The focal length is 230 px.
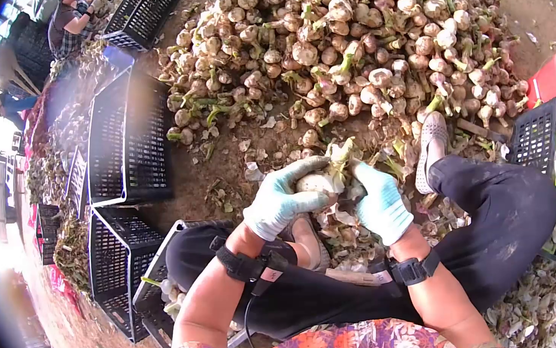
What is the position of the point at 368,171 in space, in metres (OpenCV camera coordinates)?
(0.114, -0.003, 0.280)

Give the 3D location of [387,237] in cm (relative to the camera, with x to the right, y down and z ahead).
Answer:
(13.4, 8.2, 26.3)

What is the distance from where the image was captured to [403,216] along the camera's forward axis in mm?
255

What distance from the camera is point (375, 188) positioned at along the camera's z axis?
27.1cm

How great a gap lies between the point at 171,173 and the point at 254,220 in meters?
0.605

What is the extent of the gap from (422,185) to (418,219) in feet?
0.369

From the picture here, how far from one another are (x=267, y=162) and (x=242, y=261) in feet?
1.392

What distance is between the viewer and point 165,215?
766 millimetres

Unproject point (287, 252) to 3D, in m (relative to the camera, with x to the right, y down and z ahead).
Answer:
(0.015, 0.169, 0.484)

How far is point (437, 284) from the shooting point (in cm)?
22.1

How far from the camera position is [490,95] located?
437 mm

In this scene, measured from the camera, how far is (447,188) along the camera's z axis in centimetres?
39.6

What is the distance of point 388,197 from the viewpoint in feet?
0.852

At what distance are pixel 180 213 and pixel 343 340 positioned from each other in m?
0.679

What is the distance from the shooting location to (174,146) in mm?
779

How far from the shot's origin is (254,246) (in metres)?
0.297

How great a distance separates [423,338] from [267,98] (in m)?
0.675

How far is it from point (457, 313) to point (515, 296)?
523 millimetres
